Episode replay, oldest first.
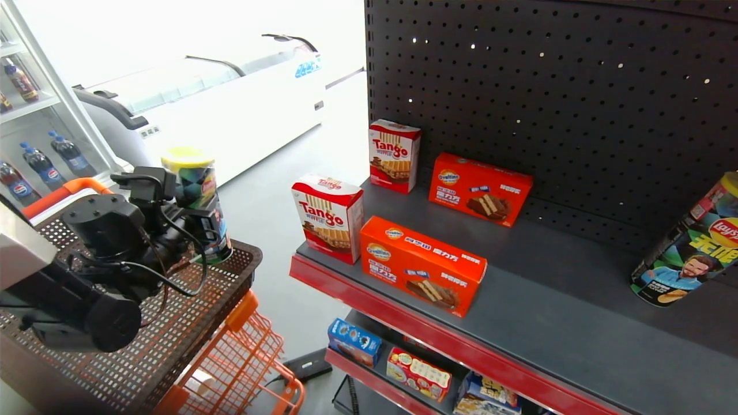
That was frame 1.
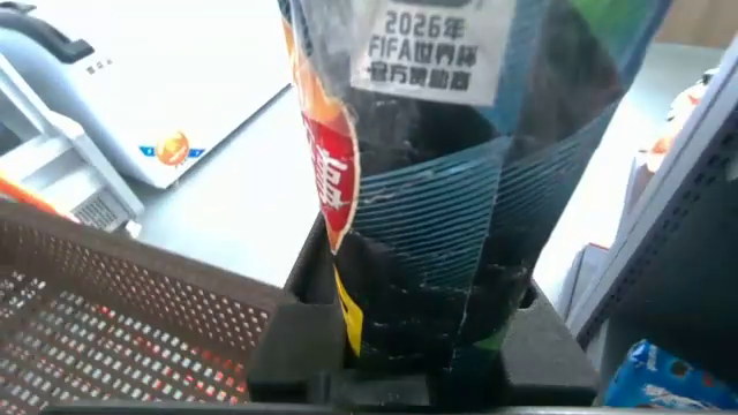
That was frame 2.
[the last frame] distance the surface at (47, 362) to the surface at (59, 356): 9 mm
